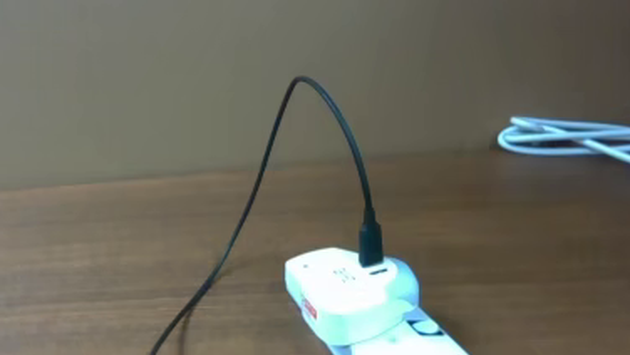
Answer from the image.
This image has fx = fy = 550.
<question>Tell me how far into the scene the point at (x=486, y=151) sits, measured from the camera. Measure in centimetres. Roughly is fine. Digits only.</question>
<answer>65</answer>
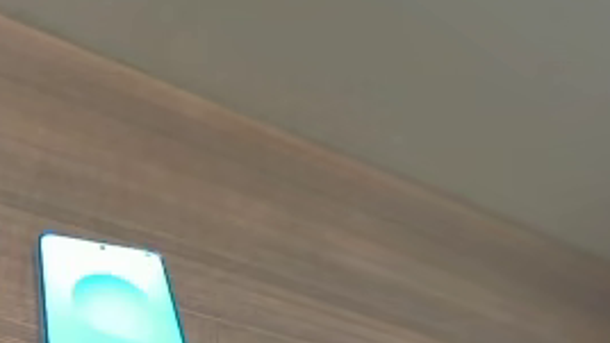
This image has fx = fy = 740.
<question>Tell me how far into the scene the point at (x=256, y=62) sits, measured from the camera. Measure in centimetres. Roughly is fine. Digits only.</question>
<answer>62</answer>
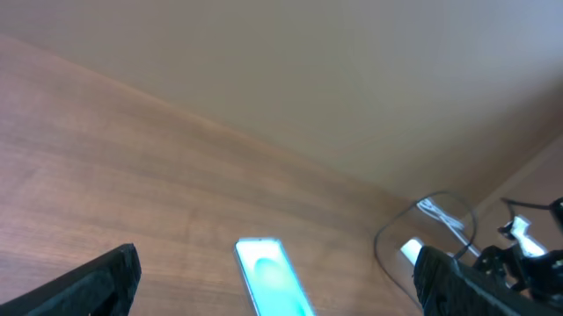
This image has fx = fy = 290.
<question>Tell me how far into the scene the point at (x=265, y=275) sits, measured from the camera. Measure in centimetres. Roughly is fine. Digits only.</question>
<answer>33</answer>
